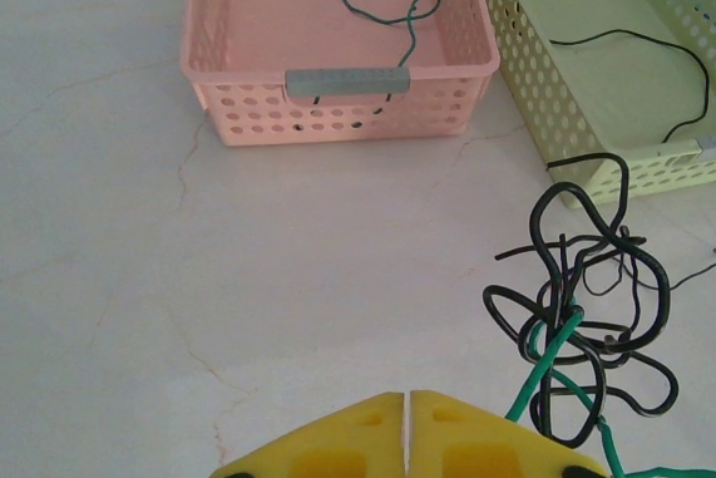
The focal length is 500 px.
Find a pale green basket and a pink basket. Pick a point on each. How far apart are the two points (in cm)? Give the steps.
Pale green basket: pixel (613, 93), depth ~ 43.8 cm
Pink basket: pixel (276, 47), depth ~ 42.7 cm
Difference across the image ~ 30.1 cm
Depth difference = 43.8 - 42.7 = 1.1 cm
Total distance = sqrt(difference across the image**2 + depth difference**2) = sqrt(30.1**2 + 1.1**2) = 30.1 cm
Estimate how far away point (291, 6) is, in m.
0.45
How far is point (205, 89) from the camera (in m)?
0.31
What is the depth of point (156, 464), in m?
0.28
